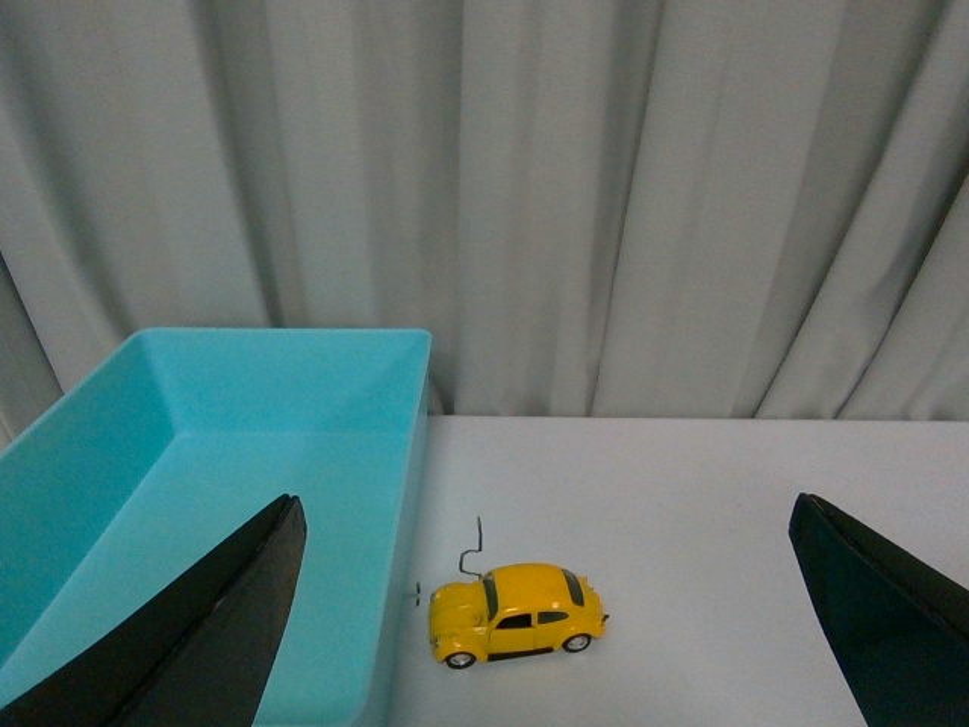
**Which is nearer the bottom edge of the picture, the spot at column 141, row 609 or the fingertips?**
the spot at column 141, row 609

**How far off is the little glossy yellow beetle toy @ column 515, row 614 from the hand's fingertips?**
264 millimeters

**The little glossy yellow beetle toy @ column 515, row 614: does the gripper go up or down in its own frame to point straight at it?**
down

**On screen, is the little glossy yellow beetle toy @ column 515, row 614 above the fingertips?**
no

